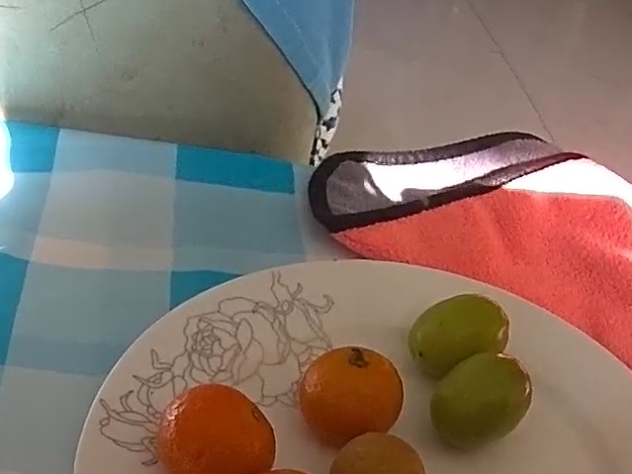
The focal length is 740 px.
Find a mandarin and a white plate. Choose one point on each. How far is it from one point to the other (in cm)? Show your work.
Mandarin: at (213, 432), depth: about 19.1 cm
White plate: at (597, 455), depth: about 23.5 cm
Offset in the image plane: about 12.6 cm
Depth offset = 23.5 - 19.1 = 4.4 cm
Total distance = sqrt(offset in the image plane^2 + depth offset^2) = sqrt(12.6^2 + 4.4^2) = 13.3 cm
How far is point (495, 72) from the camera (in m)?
1.341
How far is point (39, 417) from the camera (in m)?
0.220
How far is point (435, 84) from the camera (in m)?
1.248
